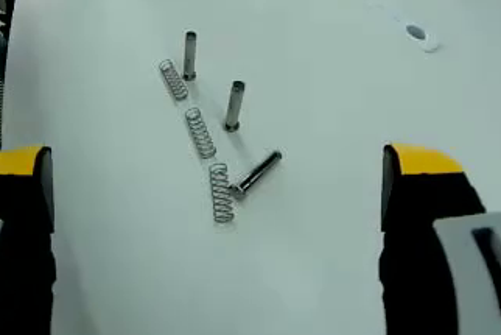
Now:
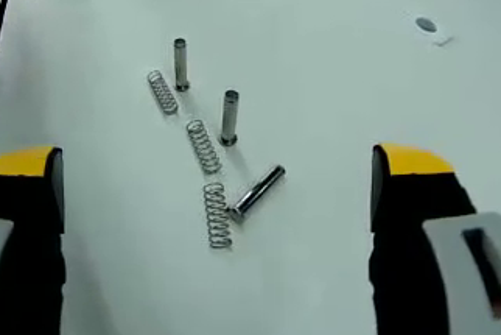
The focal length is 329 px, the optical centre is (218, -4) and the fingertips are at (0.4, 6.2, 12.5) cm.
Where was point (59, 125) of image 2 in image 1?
[71, 108]
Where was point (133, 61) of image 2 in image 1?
[143, 51]
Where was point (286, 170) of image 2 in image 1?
[282, 156]
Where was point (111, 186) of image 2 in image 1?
[121, 165]
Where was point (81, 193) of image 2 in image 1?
[90, 174]
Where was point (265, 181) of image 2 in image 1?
[263, 165]
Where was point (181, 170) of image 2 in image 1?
[187, 152]
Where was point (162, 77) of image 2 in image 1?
[173, 66]
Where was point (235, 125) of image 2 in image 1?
[239, 113]
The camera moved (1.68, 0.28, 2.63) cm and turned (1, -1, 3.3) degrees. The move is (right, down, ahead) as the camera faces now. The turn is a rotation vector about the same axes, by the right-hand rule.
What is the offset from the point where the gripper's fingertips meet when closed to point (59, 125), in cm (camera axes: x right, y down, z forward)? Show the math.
Match in image 1: (71, 108)
Lens distortion: too large to triangulate
Depth ≈ 26.9 cm
Right of the camera ≈ -15.1 cm
Down from the camera ≈ 12.2 cm
Offset = (right, down, depth) − fingertips = (-15.1, 12.2, 26.9) − (0.4, 6.2, 12.5) = (-15.5, 6.0, 14.4) cm
If I closed now, would that point be between the fingertips? no
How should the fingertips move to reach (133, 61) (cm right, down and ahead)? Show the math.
Match in image 1: (143, 51)
Lens distortion: too large to triangulate
Depth ≈ 36.0 cm
Right of the camera ≈ -9.7 cm
Down from the camera ≈ 7.4 cm
Offset = (right, down, depth) − fingertips = (-9.7, 7.4, 36.0) − (0.4, 6.2, 12.5) = (-10.1, 1.2, 23.5) cm
If I closed now, would that point be between the fingertips? no
